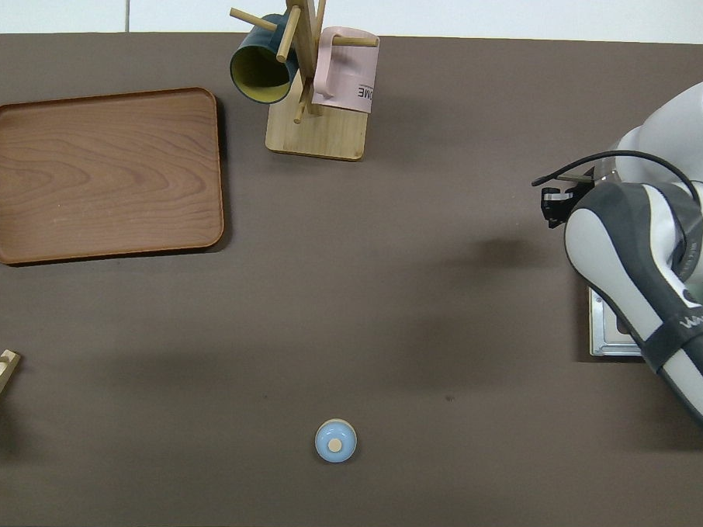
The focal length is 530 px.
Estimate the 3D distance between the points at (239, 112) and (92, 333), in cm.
42.9
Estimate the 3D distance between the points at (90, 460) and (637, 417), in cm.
86.0
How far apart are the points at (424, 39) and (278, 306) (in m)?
0.505
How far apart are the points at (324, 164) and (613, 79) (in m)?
0.503
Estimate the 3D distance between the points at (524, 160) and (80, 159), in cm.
72.9
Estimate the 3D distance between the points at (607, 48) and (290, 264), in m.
0.640
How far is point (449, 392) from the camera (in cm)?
83.9
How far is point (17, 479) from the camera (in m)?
0.815
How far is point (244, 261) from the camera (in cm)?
85.5
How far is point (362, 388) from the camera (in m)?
0.840
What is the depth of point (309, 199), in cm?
86.7
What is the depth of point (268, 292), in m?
0.849
